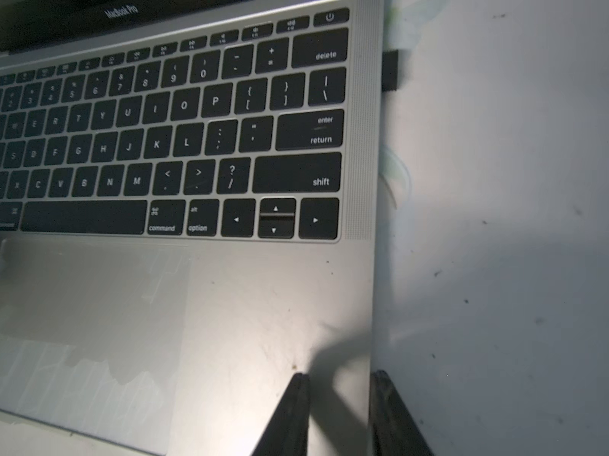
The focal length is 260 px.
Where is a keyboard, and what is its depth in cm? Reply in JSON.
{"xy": [183, 136], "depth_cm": 13.5}
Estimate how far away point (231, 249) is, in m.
0.120
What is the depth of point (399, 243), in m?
0.109
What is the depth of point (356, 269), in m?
0.106
